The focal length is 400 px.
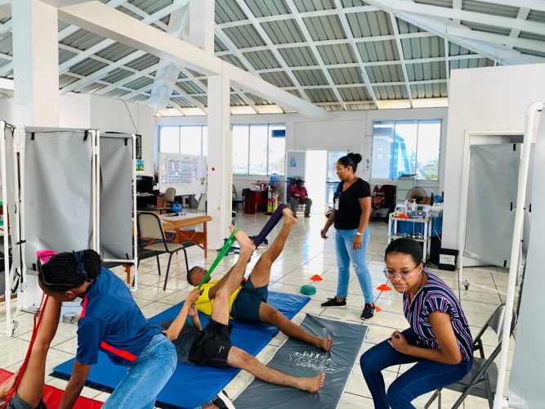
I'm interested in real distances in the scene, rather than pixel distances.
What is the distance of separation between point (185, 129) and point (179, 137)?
0.42 m

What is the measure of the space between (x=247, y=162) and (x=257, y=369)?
1291 cm

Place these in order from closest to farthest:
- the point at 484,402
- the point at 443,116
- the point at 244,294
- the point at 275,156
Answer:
the point at 484,402
the point at 244,294
the point at 443,116
the point at 275,156

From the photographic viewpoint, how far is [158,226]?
4.81 m

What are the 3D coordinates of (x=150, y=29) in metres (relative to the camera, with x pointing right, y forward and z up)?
(-1.56, 5.20, 2.25)

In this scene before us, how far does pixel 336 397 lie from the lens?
8.25 ft

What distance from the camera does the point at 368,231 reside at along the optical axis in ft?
12.7

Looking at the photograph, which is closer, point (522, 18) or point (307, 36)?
point (522, 18)

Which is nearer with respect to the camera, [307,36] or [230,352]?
[230,352]

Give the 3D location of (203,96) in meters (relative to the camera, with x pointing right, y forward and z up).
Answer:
(-2.40, 14.15, 3.78)

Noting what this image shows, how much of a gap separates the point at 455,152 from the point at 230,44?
7093 millimetres

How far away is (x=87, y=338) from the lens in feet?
5.30

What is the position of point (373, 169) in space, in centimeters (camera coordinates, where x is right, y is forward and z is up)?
(323, 1300, 111)

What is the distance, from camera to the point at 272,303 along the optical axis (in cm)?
419

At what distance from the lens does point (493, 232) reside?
206 inches

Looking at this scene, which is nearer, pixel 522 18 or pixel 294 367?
pixel 294 367

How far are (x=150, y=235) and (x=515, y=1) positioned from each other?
6.11m

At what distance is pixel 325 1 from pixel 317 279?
6.47 metres

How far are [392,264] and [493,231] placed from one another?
13.6 feet

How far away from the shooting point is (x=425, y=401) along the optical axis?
255 centimetres

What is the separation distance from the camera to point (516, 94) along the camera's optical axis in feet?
18.2

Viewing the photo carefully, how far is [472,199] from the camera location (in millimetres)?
5430

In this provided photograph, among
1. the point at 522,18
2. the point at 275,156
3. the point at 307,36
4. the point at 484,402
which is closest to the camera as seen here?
the point at 484,402
